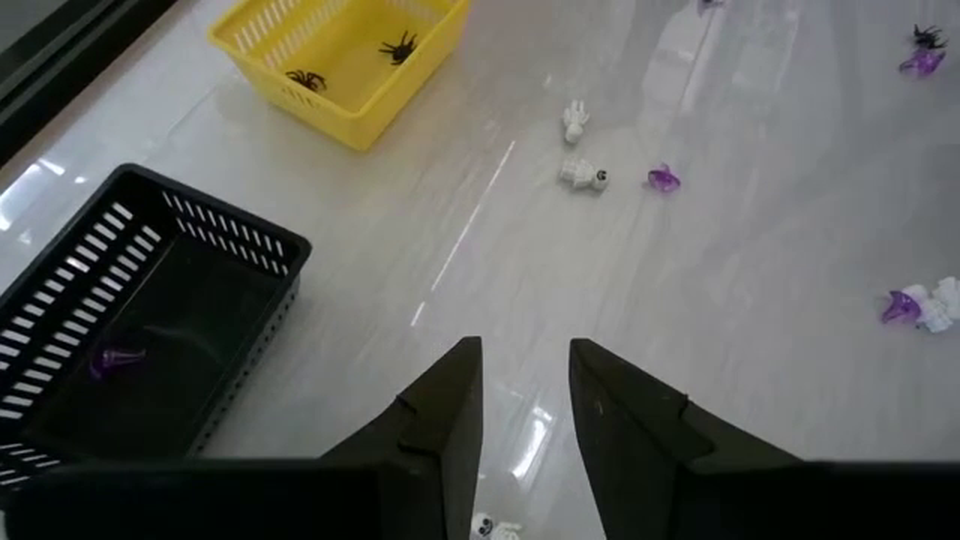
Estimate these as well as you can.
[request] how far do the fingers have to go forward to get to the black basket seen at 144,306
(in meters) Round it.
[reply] 0.16
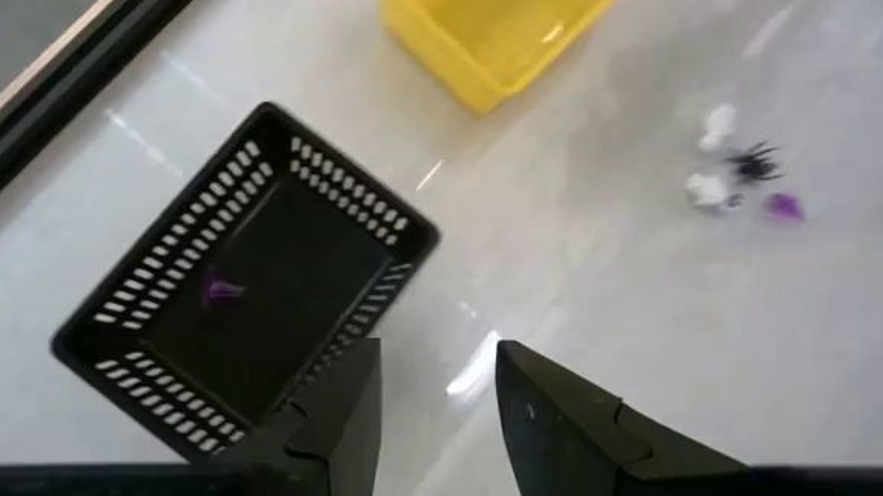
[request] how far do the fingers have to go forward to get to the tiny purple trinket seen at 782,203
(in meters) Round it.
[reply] 0.23
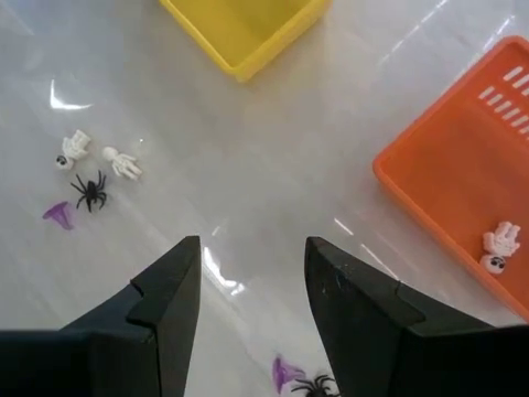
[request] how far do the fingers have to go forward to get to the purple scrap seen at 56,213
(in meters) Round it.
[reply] 0.18
